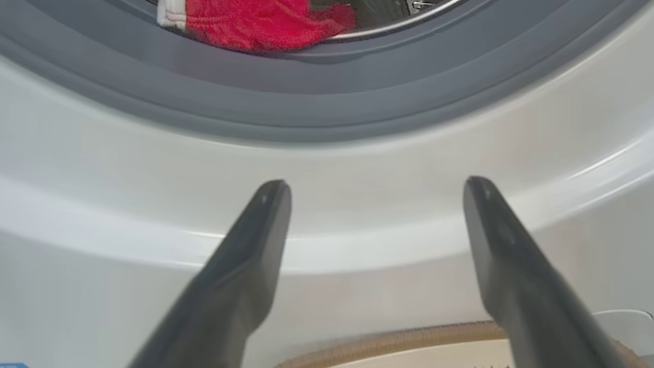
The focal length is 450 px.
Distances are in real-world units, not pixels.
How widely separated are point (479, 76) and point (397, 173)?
2.52 inches

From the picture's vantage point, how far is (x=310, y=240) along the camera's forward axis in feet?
0.802

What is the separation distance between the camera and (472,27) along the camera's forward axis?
0.607ft

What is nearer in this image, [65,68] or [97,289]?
[65,68]

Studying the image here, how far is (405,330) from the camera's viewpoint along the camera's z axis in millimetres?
303

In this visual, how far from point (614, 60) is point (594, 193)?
6.9 cm

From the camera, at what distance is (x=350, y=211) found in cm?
23.1

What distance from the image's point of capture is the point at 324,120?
0.613 ft

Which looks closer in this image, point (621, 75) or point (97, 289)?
point (621, 75)

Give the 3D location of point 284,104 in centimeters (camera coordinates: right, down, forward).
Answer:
(-1.8, -3.4, 18.9)

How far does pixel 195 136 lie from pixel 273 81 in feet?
0.132

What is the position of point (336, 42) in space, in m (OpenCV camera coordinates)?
(0.004, -0.071, 0.218)

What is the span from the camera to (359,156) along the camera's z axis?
205 millimetres

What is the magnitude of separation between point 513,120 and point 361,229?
0.317 ft

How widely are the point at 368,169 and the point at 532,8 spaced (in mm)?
101

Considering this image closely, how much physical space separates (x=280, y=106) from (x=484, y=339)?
0.678 feet

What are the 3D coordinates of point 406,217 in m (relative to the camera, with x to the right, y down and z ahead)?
(0.041, 0.017, 0.234)

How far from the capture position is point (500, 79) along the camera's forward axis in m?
0.167

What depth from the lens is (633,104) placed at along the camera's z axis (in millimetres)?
178

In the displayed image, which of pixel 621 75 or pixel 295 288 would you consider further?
pixel 295 288

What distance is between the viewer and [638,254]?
242 mm
